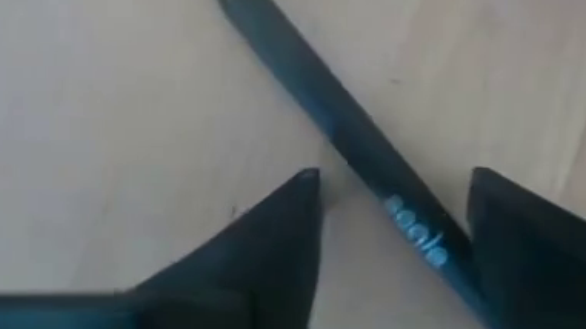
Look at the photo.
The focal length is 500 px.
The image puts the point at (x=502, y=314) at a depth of 88 mm.
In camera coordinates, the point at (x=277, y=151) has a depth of 97 mm.
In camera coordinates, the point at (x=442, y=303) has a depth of 99 mm.
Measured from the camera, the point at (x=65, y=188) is 96 mm away.
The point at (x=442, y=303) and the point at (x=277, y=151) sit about 44 mm from each other.
